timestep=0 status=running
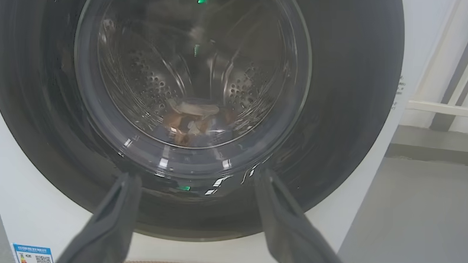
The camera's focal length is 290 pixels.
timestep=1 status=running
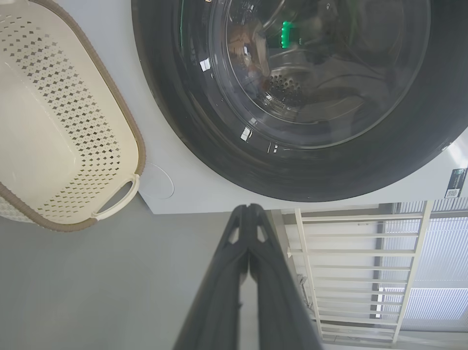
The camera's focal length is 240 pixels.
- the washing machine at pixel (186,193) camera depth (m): 0.53
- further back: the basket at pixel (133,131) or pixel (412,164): basket at pixel (133,131)
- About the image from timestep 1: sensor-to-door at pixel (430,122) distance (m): 0.29
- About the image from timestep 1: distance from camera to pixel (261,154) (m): 0.39
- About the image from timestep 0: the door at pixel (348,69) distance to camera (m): 0.34
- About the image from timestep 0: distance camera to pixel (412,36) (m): 0.36
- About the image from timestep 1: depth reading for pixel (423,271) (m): 1.41
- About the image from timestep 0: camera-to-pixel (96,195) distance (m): 0.38
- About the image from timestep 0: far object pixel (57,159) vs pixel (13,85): pixel (57,159)
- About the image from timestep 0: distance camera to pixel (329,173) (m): 0.39
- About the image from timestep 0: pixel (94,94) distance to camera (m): 0.37
